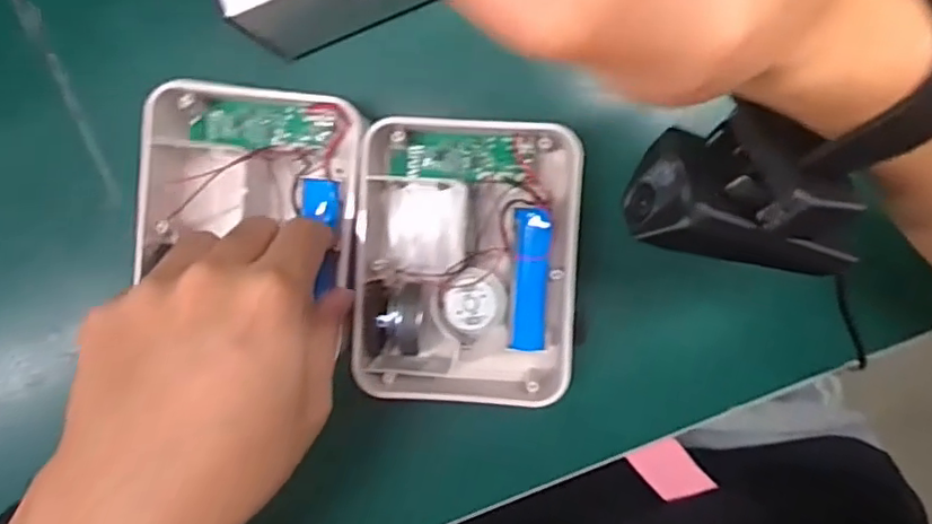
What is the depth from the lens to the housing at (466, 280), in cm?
33.4
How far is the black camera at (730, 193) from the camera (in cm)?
19.9
